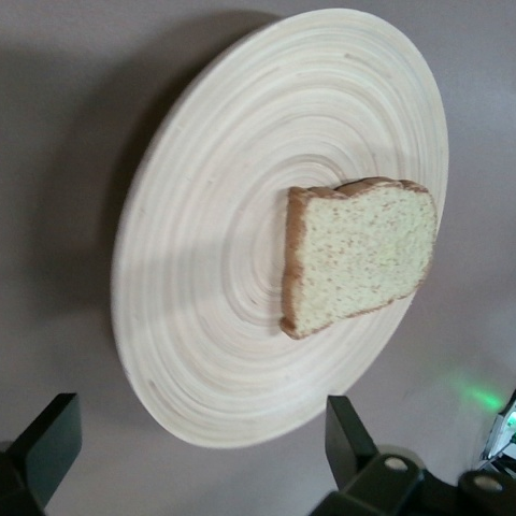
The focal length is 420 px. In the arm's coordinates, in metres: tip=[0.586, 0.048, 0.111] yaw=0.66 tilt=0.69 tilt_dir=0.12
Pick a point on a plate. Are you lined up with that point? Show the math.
Plate: pixel (325, 99)
Where the gripper would land, going straight down: (128, 336)
Offset right in the picture ≈ 0.154 m
Offset up in the picture ≈ 0.110 m
Picture right, in the arm's axes = (cos(yaw), sin(yaw)) = (cos(0.66), sin(0.66)) = (0.790, 0.613)
Picture up, in the arm's axes = (-sin(yaw), cos(yaw)) = (-0.613, 0.790)
Move = offset right × picture right + offset up × picture up = 0.154 × (0.790, 0.613) + 0.110 × (-0.613, 0.790) = (0.054, 0.181) m
Goal = tip + move = (0.586, 0.048) + (0.054, 0.181) = (0.640, 0.229) m
Length of the move = √(0.054² + 0.181²) = 0.189 m
Lined up (within 0.02 m)? 0.189 ≥ 0.02, so no
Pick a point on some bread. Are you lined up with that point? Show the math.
Bread: pixel (360, 239)
Where the gripper would land, going straight down: (128, 336)
Offset right in the picture ≈ 0.194 m
Offset up in the picture ≈ 0.008 m
Picture right, in the arm's axes = (cos(yaw), sin(yaw)) = (cos(0.66), sin(0.66)) = (0.790, 0.613)
Picture up, in the arm's axes = (-sin(yaw), cos(yaw)) = (-0.613, 0.790)
Move = offset right × picture right + offset up × picture up = 0.194 × (0.790, 0.613) + 0.008 × (-0.613, 0.790) = (0.148, 0.125) m
Goal = tip + move = (0.586, 0.048) + (0.148, 0.125) = (0.734, 0.173) m
Length of the move = √(0.148² + 0.125²) = 0.194 m
Lined up (within 0.02 m)? 0.194 ≥ 0.02, so no
